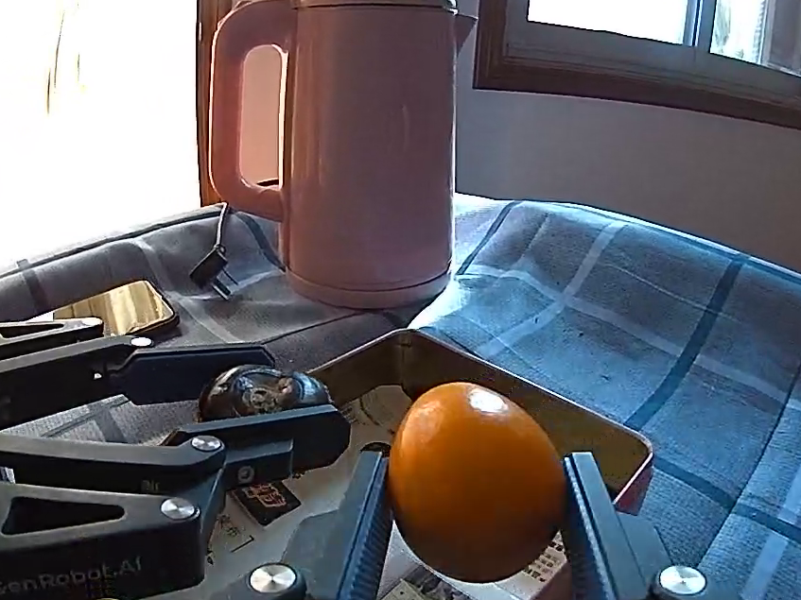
Not the length, the width: how wide is the orange, in cm? Roughly is fine.
Answer:
4 centimetres
depth of the orange
Measure in cm. Roughly is fine.
Answer:
10 centimetres
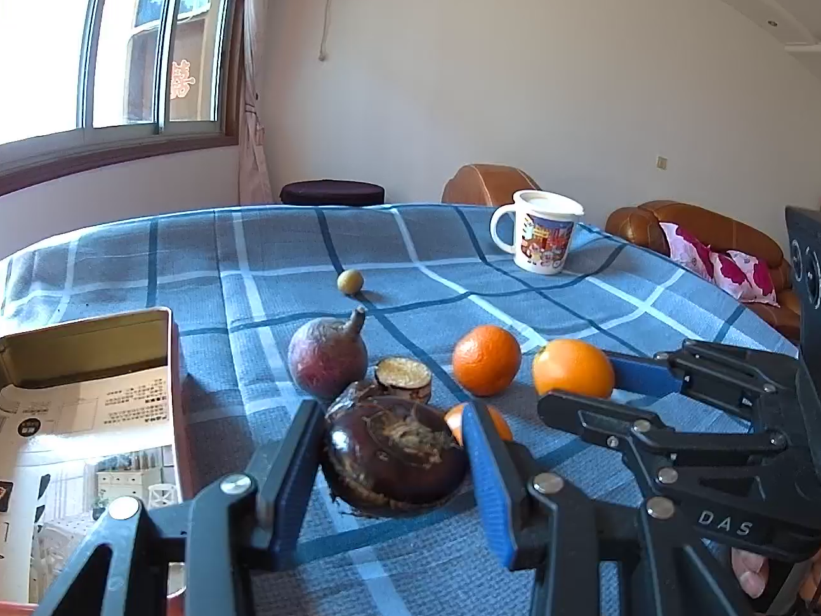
Not the length, the width: how wide is the dark fruit @ (390, 454), in cm? Roughly is fine.
Answer:
4 centimetres
depth of the dark fruit @ (390, 454)
Measure in cm. Roughly is fine.
Answer:
10 centimetres
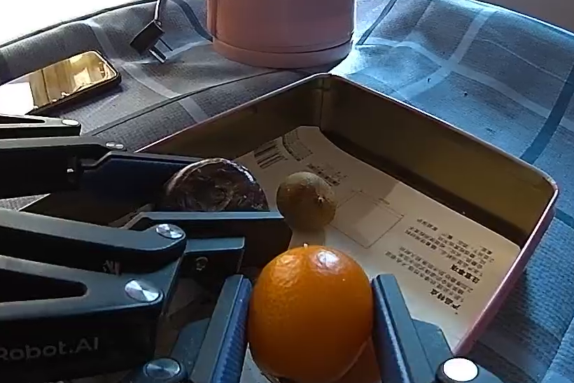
Not the length, the width: how wide is the large bright orange @ (311, 298), in cm? Roughly is fine.
Answer:
3 centimetres
depth of the large bright orange @ (311, 298)
Measure in cm. Roughly is fine.
Answer:
10 centimetres
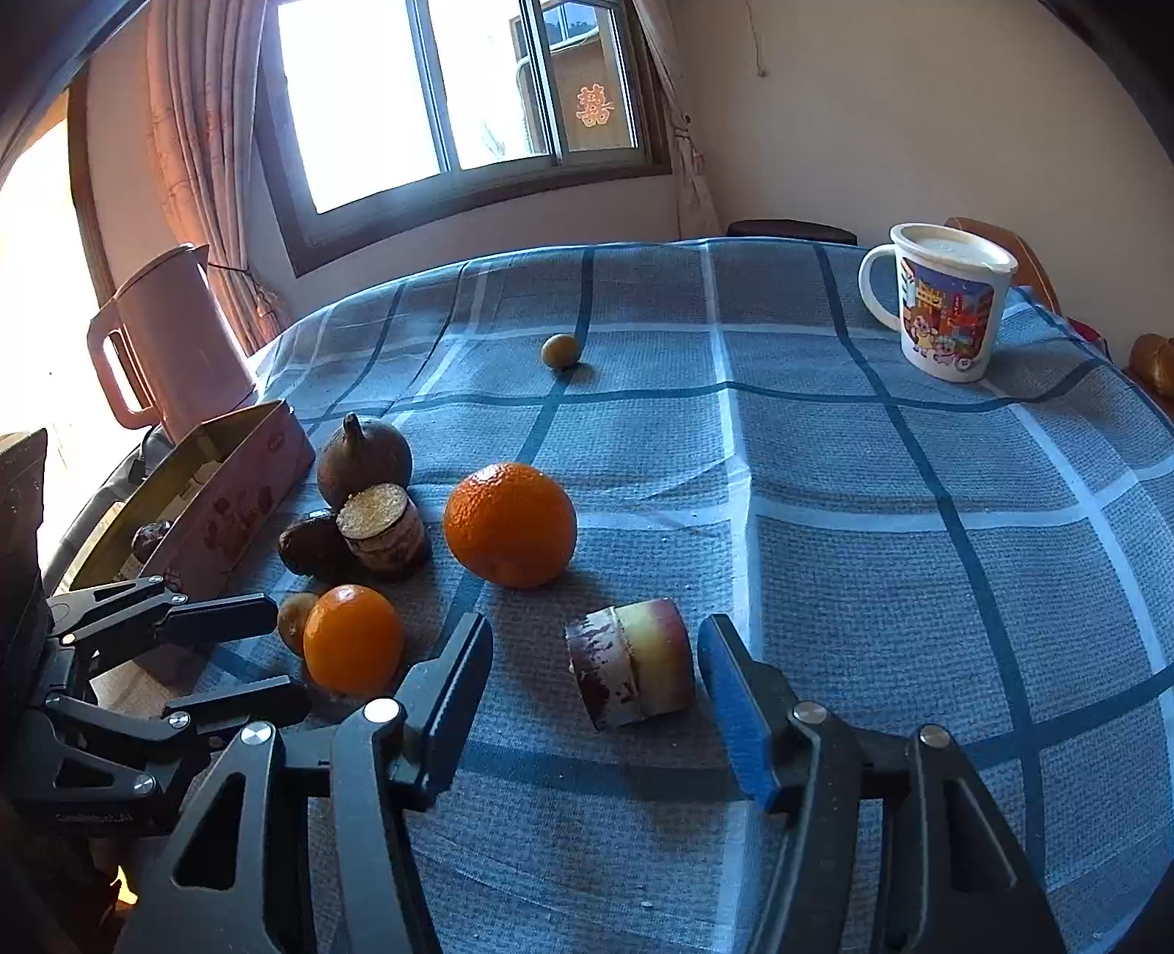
depth of the dark wrinkled fruit @ (312, 548)
Measure in cm. Roughly is fine.
Answer:
17 centimetres
